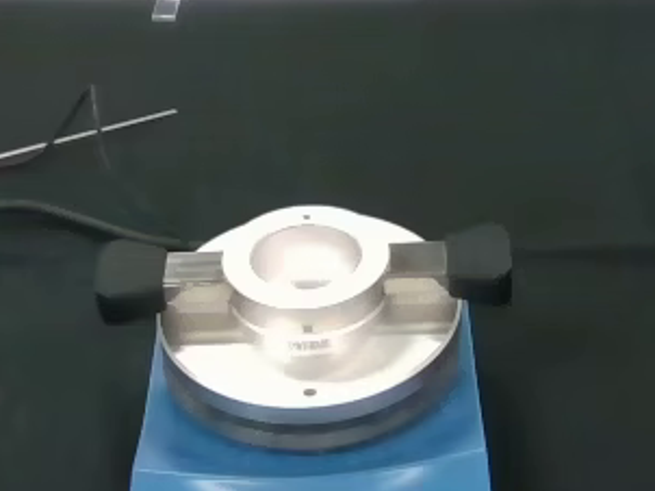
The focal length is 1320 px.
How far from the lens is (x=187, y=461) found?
60.4 cm

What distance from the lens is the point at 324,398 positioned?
59.1 cm

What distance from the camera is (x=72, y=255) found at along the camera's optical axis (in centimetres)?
82.3

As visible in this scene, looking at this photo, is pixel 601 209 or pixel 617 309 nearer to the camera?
pixel 617 309

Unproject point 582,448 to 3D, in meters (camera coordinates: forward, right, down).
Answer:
(0.667, 0.130, 0.104)

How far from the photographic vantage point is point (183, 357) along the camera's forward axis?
2.025 ft

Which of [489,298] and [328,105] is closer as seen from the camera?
[489,298]

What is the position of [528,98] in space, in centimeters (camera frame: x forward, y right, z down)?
(93.6, 14.2, -10.4)

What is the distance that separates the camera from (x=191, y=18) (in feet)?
3.46

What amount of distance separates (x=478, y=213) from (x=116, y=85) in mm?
300

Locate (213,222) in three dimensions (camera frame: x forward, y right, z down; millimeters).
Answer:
(841, -71, -14)

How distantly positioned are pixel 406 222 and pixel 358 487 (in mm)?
272

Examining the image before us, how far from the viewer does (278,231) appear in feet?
2.09

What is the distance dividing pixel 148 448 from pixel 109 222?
26.5 centimetres

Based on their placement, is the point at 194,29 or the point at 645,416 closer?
the point at 645,416

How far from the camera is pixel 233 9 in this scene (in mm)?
1063

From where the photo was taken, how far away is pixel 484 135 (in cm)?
90.4

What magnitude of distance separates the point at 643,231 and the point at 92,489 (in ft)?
1.20

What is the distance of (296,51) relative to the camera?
1.01 metres

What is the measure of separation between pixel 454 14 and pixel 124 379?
1.483 ft

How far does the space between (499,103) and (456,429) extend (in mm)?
381

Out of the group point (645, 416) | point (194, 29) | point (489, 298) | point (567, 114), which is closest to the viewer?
point (489, 298)

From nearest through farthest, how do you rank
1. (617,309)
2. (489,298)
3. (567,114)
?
(489,298), (617,309), (567,114)
